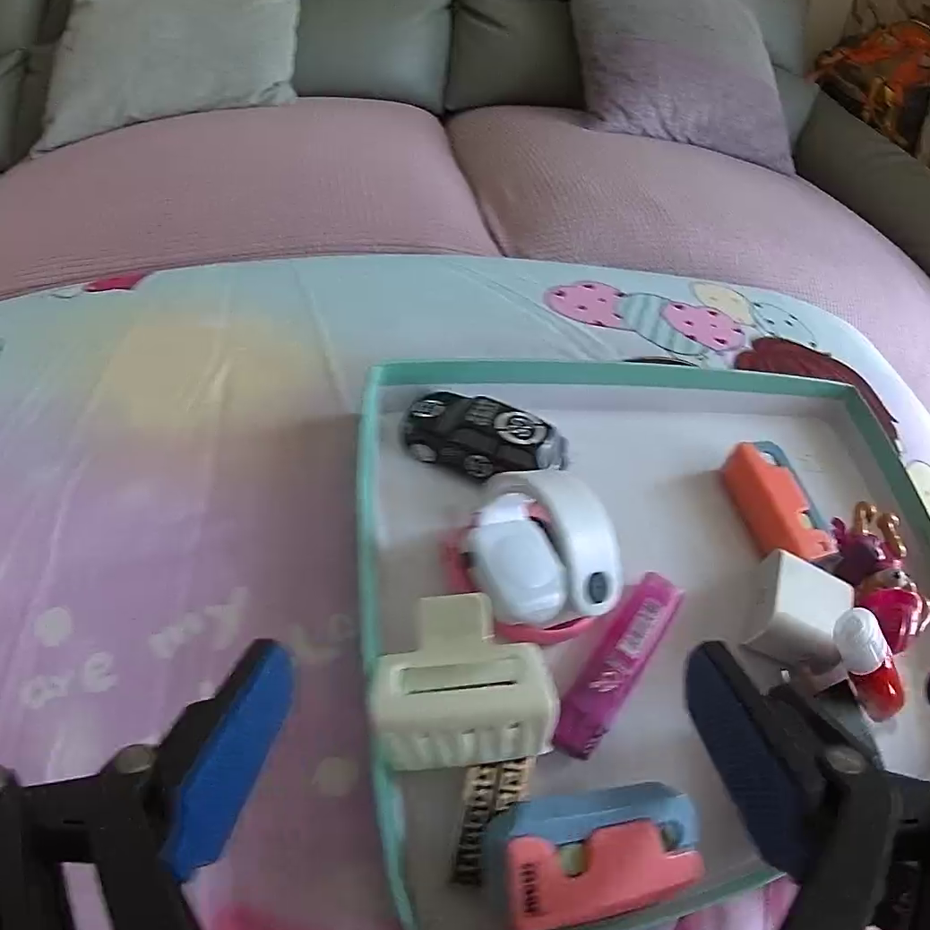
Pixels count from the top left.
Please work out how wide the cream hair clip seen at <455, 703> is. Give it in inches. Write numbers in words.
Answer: Two inches.
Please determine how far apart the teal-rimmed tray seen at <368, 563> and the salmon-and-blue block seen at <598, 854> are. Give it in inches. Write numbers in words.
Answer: Five inches.
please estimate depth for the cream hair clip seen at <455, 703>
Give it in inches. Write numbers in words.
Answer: Six inches.
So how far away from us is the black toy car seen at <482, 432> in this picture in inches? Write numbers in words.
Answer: Nine inches.
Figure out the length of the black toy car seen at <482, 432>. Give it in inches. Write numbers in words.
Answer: Three inches.
